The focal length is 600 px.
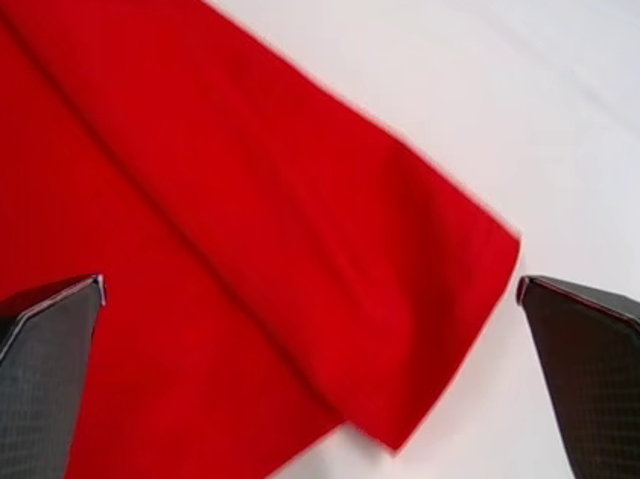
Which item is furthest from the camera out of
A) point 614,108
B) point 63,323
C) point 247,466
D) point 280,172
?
point 614,108

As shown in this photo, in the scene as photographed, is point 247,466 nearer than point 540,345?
No

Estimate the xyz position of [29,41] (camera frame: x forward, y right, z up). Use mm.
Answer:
(205, -104, 71)

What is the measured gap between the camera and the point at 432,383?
0.169m

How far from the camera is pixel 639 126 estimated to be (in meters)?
0.275

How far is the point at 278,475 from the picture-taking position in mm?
146

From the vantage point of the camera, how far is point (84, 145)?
0.190m

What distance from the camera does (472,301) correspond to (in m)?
0.186

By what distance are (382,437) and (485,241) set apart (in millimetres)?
75

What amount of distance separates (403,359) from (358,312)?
19 millimetres

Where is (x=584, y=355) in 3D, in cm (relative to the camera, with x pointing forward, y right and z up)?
(8.4, 3.6, -1.6)

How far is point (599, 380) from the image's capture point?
0.080 m

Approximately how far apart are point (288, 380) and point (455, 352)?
51 millimetres

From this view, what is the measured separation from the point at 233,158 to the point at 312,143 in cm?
3.1

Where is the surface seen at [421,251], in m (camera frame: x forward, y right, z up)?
(0.194, 0.032, -0.004)

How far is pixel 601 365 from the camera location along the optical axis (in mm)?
79

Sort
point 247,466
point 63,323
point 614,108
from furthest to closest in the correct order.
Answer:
point 614,108 > point 247,466 > point 63,323

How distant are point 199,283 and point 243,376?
0.031 m

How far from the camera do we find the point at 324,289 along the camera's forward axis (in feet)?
0.579

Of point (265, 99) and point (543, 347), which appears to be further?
point (265, 99)

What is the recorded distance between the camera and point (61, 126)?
0.191m

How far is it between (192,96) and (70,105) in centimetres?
4.1
